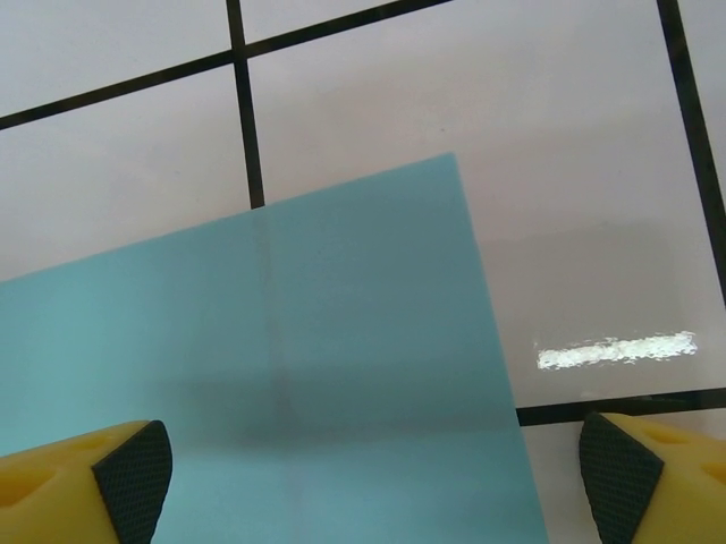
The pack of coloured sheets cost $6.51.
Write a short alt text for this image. A gripper reaches over a light blue sheet on a white tiled surface.
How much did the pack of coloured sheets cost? The pack cost $6.51.
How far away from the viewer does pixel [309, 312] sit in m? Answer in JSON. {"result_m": 0.109}
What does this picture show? A flat blue-green sheet lies on white tiles with dark grout lines, with two yellow and black gripper fingers at the bottom corners.
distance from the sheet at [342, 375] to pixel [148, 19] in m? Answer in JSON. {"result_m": 0.112}
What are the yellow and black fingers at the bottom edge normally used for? Gripping and picking up objects.
